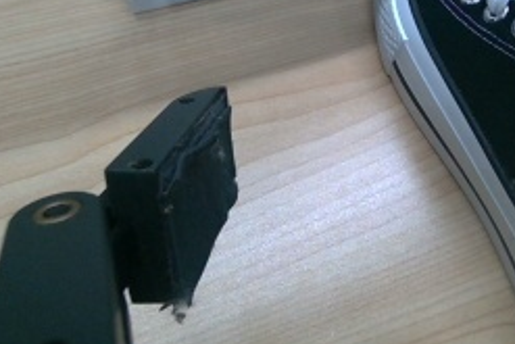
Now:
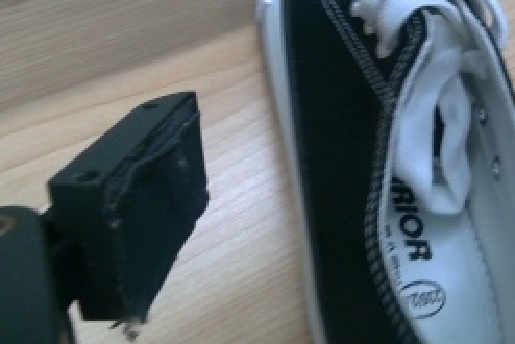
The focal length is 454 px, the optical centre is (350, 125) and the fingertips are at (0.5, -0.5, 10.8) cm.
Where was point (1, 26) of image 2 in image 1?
[165, 28]
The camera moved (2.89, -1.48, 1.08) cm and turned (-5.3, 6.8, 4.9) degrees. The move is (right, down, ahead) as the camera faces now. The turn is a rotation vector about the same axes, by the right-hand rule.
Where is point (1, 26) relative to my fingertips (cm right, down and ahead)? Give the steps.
Same point in image 1: (165, 28)
Lens distortion: small
Without the rotation = (165, 28) rotated by (5.3, -6.8, -4.9) degrees = (83, -4)
Parallax in x = 83 - 1 = 82 px
Pixels from centre = 83 - 350 = -267 px
Depth = (focal length × move right - pixels from centre × move ahead) / parallax = (454 × 2.89 - (-267) × 1.08) / 82 = (1312.06 - (-288.36)) / 82 = 1600.42 / 82 = 19.5 cm
Right of the camera ≈ -15.2 cm
Down from the camera ≈ -4.3 cm
From the fingertips = (right, down, depth) - fingertips = (-15.2, -4.3, 19.5) - (0.5, -0.5, 10.8) = (-15.7, -3.8, 8.7) cm
Between the fingers? no
